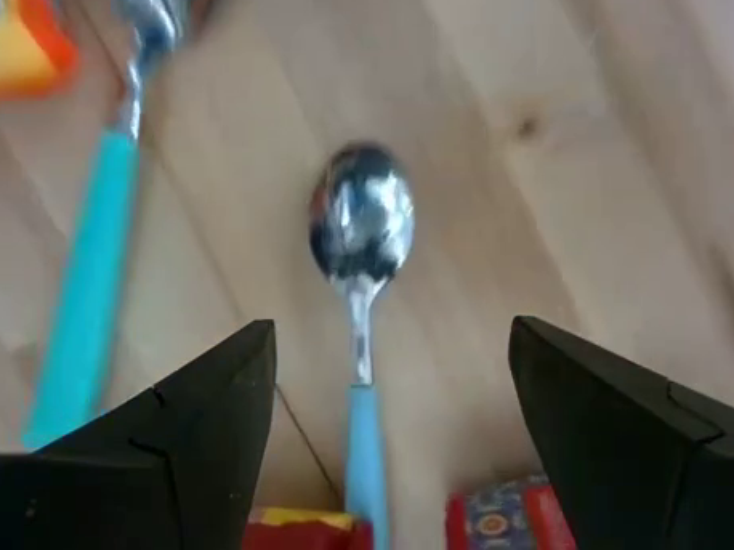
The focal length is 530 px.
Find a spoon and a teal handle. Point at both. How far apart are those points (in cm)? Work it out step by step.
Spoon: at (362, 206), depth ~ 14.7 cm
Teal handle: at (74, 372), depth ~ 17.1 cm
Gap across the image ~ 10.8 cm
Depth gap = 17.1 - 14.7 = 2.4 cm
Straight-line distance = sqrt(gap across the image**2 + depth gap**2) = sqrt(10.8**2 + 2.4**2) = 11.1 cm
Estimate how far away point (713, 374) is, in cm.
15.2
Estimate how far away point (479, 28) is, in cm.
14.2
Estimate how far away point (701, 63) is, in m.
0.14
